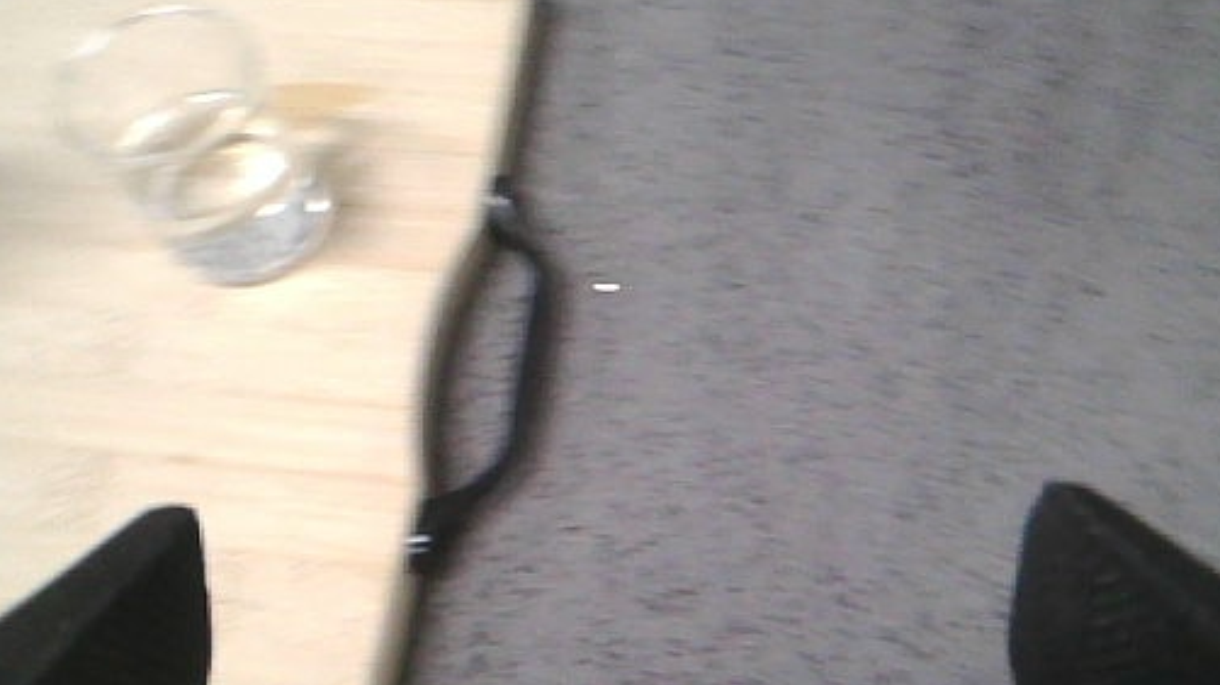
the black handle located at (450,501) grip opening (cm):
3
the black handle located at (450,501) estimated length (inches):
4
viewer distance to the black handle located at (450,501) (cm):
29
